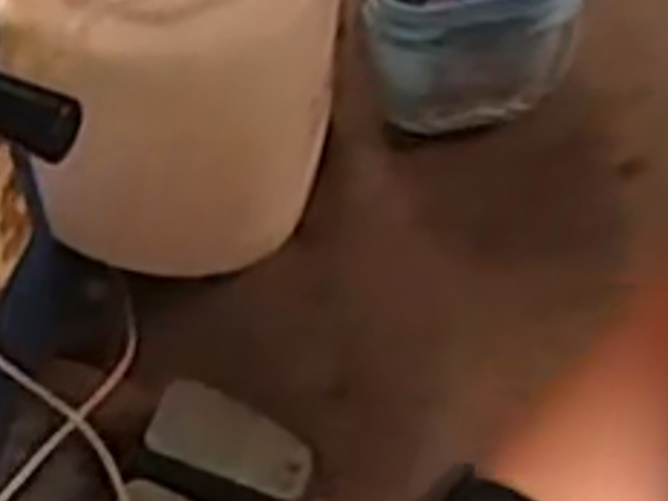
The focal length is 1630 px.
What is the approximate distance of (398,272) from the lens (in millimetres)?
1606

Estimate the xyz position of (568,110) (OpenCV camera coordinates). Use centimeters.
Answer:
(24.5, -14.5, 173.0)

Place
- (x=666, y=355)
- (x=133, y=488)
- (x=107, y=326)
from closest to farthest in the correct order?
1. (x=666, y=355)
2. (x=133, y=488)
3. (x=107, y=326)

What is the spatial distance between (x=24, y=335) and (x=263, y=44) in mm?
348

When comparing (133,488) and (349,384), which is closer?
(133,488)

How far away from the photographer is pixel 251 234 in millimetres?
1561

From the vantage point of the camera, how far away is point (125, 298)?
1.57 meters

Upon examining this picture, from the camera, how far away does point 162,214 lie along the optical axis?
5.018 ft

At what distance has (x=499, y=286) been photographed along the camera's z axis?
1.59 meters

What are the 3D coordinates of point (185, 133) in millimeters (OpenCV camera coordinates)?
(-133, -104, 1459)

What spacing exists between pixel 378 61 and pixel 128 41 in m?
0.37

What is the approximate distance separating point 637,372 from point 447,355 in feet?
3.86

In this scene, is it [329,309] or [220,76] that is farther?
[329,309]

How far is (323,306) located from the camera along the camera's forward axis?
5.268ft

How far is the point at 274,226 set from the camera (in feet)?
5.16

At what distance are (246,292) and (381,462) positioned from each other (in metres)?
0.23

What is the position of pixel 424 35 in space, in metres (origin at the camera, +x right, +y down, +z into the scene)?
(0.089, -0.210, 1.624)

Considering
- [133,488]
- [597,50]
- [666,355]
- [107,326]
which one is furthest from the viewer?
[597,50]

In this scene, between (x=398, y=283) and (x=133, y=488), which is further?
(x=398, y=283)

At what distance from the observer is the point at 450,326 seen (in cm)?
161.2

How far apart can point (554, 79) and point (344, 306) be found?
1.110ft

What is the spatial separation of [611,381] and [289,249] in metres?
1.16

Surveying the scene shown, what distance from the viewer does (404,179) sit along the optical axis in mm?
1719
